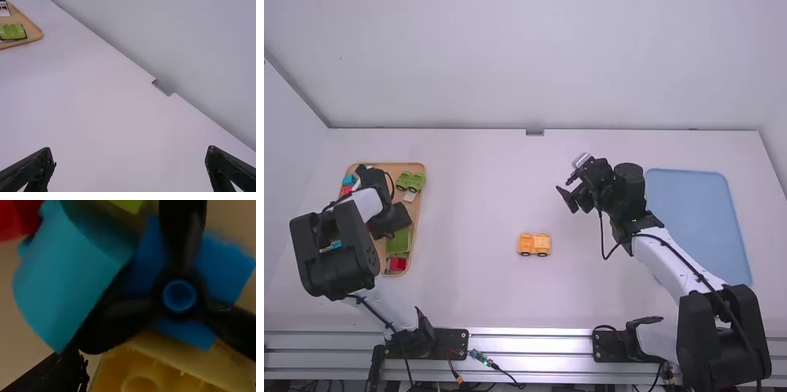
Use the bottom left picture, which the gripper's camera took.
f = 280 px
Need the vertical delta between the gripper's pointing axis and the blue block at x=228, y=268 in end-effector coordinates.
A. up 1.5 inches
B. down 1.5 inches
A. up 1.5 inches
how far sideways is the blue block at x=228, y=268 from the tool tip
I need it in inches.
right 0.6 inches
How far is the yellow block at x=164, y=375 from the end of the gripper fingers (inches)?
0.5 inches
